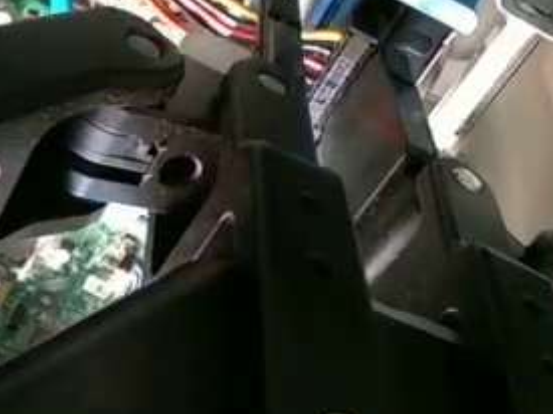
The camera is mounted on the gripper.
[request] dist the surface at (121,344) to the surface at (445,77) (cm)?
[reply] ~27.6 centimetres.
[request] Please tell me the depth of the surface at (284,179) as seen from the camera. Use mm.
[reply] ~94 millimetres.
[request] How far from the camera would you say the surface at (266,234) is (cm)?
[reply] ~8.5 centimetres.
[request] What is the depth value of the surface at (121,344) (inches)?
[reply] ~2.9 inches.
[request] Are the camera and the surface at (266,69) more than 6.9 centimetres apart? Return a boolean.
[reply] True
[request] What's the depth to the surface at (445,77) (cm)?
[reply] ~32.8 centimetres.
